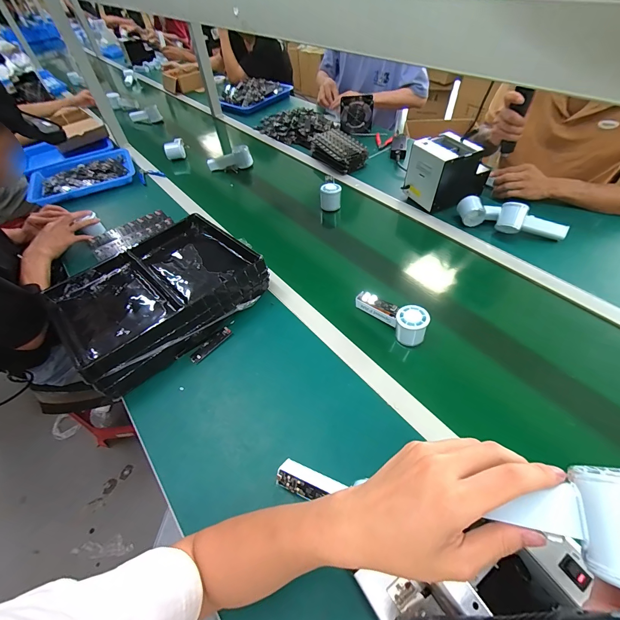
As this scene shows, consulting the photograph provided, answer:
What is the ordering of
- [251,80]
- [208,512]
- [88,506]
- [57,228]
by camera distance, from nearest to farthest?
[208,512] < [57,228] < [88,506] < [251,80]

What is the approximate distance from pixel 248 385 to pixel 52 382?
68.3 centimetres

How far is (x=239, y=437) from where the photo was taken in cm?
49.3

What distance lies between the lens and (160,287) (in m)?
0.642

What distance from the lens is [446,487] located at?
0.206 metres

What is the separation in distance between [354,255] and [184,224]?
45.4 cm

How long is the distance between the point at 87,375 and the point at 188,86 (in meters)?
1.717

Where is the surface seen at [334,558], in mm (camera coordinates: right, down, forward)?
(19, 192, 237)

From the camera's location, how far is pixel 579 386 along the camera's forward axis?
51.1cm

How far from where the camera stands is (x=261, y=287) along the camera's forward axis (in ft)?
2.196

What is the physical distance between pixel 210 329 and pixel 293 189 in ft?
5.677

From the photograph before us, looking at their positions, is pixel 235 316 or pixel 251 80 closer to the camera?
pixel 235 316

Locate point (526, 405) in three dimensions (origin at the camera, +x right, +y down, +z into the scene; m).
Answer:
(0.386, 0.171, 0.547)

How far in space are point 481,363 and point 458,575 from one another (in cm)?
46.7

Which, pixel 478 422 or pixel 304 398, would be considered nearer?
pixel 304 398

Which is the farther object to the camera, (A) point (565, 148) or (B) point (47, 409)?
(B) point (47, 409)

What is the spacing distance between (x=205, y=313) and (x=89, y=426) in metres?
0.942

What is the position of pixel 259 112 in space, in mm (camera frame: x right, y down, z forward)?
(-232, -902, 1399)

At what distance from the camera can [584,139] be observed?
0.841 metres

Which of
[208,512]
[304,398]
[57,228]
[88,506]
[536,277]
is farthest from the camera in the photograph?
[88,506]

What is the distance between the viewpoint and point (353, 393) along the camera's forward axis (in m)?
0.528

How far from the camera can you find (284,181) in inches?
81.18

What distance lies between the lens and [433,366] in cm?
63.1
